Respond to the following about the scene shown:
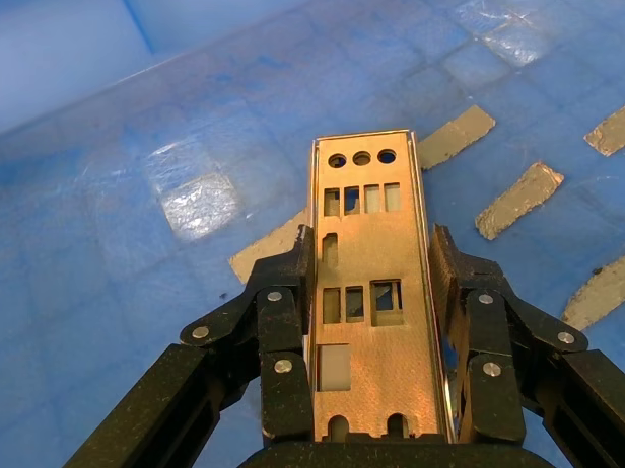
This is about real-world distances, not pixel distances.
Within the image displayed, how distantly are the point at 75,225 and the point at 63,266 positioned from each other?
0.074ft

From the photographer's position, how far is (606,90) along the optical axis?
0.673 feet

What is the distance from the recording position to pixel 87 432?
0.554 feet

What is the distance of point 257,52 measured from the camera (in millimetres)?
267

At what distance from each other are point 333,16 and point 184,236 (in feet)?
0.549

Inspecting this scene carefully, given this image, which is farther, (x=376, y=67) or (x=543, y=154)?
(x=376, y=67)

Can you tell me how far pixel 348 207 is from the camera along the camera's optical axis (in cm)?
17.8

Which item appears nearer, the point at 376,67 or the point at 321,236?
the point at 321,236

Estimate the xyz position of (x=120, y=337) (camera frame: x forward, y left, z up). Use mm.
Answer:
(185, 77, -42)

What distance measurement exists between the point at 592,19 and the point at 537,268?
0.165 meters

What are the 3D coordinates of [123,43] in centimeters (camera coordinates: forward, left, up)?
(26.0, 10.6, 10.8)

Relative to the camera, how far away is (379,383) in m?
0.136

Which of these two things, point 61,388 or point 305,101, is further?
point 305,101

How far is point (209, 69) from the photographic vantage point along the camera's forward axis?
0.872ft

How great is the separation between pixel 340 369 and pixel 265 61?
0.191 meters

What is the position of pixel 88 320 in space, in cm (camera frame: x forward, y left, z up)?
(19.3, 9.3, -3.6)

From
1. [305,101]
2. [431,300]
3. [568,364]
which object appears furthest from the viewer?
[305,101]

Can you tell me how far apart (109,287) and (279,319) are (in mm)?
119

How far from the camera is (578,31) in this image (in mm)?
230

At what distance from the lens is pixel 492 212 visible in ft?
0.597

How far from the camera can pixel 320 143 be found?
19.5 centimetres

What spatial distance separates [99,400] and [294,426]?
4.87 inches

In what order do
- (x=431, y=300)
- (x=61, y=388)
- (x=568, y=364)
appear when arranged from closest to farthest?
(x=568, y=364) → (x=431, y=300) → (x=61, y=388)
